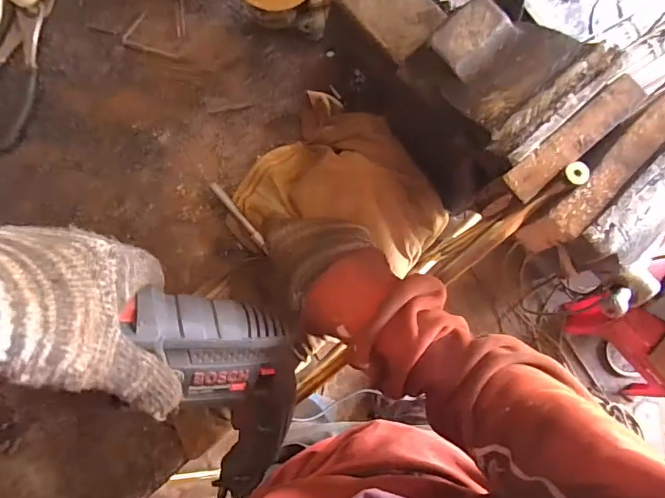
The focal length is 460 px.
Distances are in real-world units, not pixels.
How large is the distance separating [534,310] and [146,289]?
4.139ft

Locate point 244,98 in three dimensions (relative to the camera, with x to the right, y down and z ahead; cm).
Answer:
(-9.5, -16.4, 51.6)

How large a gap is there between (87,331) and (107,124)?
0.312 meters

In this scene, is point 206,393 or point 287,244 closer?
point 206,393

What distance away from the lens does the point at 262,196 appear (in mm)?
490

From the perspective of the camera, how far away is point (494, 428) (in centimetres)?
29.8

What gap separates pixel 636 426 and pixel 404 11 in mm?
1361

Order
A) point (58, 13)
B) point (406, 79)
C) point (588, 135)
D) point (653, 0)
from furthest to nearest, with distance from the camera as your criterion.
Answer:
1. point (653, 0)
2. point (58, 13)
3. point (406, 79)
4. point (588, 135)

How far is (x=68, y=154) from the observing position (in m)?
0.500

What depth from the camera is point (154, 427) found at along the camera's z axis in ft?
1.505

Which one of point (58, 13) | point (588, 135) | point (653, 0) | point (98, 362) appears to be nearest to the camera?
point (98, 362)

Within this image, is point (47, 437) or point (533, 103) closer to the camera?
point (533, 103)

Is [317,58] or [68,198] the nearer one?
[68,198]

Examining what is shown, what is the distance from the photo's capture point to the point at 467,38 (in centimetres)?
34.3

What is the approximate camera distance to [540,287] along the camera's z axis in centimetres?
132.5

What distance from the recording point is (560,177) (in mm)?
305

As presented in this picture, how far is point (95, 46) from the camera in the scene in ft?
1.670

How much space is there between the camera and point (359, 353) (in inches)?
13.56

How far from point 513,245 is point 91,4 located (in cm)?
116.0

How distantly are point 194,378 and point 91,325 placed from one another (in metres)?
0.086

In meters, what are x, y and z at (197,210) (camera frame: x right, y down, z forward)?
(-0.144, -0.041, 0.504)

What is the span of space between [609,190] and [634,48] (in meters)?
0.957

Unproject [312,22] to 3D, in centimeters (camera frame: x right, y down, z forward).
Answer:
(-2.0, -23.5, 48.9)
